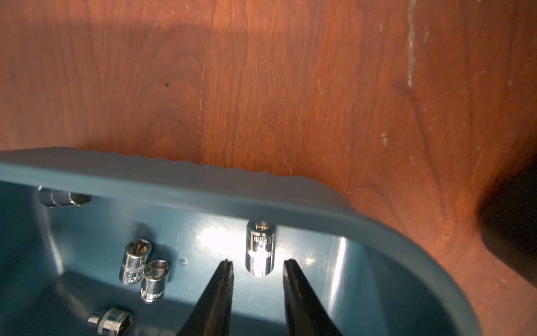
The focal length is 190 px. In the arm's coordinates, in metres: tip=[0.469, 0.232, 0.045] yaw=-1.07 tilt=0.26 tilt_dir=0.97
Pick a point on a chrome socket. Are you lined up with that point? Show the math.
Chrome socket: pixel (260, 231)
Spot straight below the gripper: (265, 258)
Offset right in the picture: about -0.003 m
Offset up in the picture: about 0.014 m
Picture right, in the arm's axes = (cos(yaw), sin(yaw)) = (cos(-1.07), sin(-1.07)) = (0.480, -0.877)
Picture up, in the arm's axes = (-sin(yaw), cos(yaw)) = (0.877, 0.480)
Move = offset right * picture right + offset up * picture up = -0.003 * (0.480, -0.877) + 0.014 * (0.877, 0.480) = (0.011, 0.009) m
Goal = tip + move = (0.469, 0.232) + (0.011, 0.009) = (0.480, 0.241) m
Length of the move = sqrt(0.011^2 + 0.009^2) = 0.014 m
Lined up (within 0.02 m)? 0.014 < 0.02, so yes
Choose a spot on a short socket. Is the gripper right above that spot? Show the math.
Short socket: pixel (138, 247)
Spot straight below the gripper: (265, 258)
Offset right in the picture: about -0.088 m
Offset up in the picture: about -0.010 m (as if seen from straight overhead; perspective puts the point's pixel above the landing spot)
Picture right, in the arm's axes = (cos(yaw), sin(yaw)) = (cos(-1.07), sin(-1.07)) = (0.480, -0.877)
Picture up, in the arm's axes = (-sin(yaw), cos(yaw)) = (0.877, 0.480)
Move = offset right * picture right + offset up * picture up = -0.088 * (0.480, -0.877) + (-0.010) * (0.877, 0.480) = (-0.051, 0.072) m
Goal = tip + move = (0.469, 0.232) + (-0.051, 0.072) = (0.418, 0.304) m
Length of the move = sqrt((-0.051)^2 + 0.072^2) = 0.088 m
Lined up (within 0.02 m)? 0.088 >= 0.02, so no
